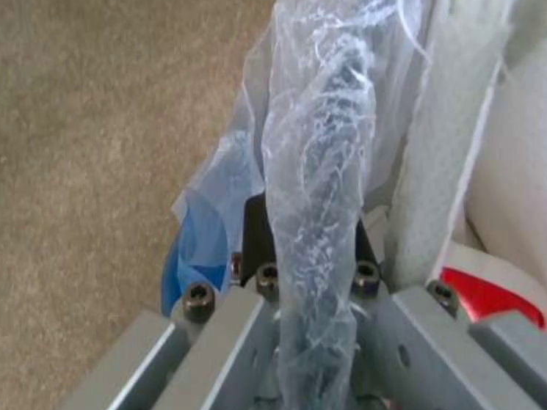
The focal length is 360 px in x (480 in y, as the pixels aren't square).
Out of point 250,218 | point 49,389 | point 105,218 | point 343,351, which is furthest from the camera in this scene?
point 105,218

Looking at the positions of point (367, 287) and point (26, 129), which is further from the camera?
point (26, 129)

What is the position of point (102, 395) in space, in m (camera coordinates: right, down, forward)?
(-0.033, 0.027, 0.068)

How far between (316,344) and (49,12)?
50.9 centimetres

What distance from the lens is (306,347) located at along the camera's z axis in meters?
0.099

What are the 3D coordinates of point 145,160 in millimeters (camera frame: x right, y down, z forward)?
(-149, -39, 412)

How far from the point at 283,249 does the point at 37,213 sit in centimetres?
37.3

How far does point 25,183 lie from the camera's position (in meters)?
0.380

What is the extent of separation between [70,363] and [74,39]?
0.298 m

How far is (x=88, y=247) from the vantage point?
373 mm

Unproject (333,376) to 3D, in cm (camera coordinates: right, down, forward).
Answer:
(1.6, 3.5, 10.0)

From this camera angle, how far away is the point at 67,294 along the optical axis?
0.356 metres

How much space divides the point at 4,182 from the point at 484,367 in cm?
45.4

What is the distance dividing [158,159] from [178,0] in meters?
0.190

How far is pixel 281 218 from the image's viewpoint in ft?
0.333

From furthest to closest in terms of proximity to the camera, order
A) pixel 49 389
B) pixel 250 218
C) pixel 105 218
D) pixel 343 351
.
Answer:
1. pixel 105 218
2. pixel 49 389
3. pixel 250 218
4. pixel 343 351

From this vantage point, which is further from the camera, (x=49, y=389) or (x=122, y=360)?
(x=49, y=389)

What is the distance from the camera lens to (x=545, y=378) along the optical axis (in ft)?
0.236

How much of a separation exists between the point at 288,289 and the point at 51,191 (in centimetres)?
37.7

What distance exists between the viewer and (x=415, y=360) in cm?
8.4

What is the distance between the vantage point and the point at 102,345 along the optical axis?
1.149 ft

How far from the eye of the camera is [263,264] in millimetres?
107

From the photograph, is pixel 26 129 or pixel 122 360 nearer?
pixel 122 360
